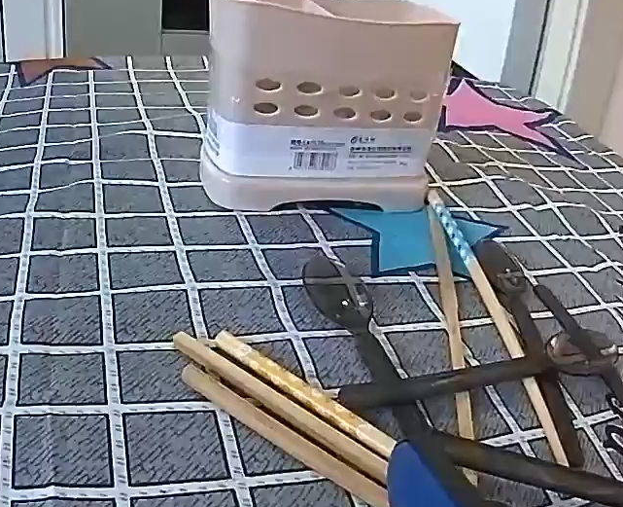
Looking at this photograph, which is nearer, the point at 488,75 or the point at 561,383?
the point at 561,383

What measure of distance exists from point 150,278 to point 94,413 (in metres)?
0.096

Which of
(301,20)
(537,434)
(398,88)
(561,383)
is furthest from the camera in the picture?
(398,88)

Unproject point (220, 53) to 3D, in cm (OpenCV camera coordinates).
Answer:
(-4.9, -11.7, 33.6)

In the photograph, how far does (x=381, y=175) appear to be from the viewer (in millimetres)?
399

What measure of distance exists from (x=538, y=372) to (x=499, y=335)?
0.120 feet

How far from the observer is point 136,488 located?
198mm

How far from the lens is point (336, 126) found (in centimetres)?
36.6

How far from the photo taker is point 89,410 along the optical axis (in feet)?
0.726

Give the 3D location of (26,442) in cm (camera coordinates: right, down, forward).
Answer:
(-10.5, 7.3, 20.1)

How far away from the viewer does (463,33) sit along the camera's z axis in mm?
948

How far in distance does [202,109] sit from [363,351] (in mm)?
321

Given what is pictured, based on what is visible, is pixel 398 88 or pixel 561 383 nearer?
pixel 561 383

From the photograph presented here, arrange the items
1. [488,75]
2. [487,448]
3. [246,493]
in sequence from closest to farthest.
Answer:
[246,493] < [487,448] < [488,75]

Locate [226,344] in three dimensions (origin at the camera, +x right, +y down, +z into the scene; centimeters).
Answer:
(-3.7, 4.1, 26.5)

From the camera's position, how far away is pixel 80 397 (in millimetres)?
225

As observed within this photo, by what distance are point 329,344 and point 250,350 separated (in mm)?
42

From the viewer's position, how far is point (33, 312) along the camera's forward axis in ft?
0.858

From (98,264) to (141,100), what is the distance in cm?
26.6

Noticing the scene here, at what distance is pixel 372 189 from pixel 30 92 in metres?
0.348

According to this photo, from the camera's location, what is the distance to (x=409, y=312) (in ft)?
1.048

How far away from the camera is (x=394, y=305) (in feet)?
1.057
